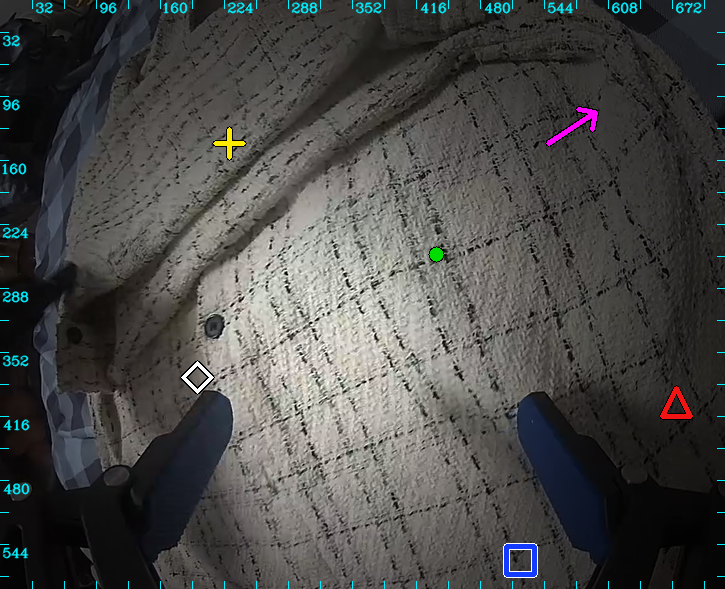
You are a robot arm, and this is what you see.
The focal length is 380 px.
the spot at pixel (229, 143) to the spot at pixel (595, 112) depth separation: 8.5 centimeters
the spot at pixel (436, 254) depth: 14.6 centimeters
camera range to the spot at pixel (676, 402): 10.3 centimeters
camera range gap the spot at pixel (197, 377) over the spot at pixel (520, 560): 9.7 centimeters
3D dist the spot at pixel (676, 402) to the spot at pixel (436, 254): 11.3 centimeters
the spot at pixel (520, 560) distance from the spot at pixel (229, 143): 26.4 centimeters
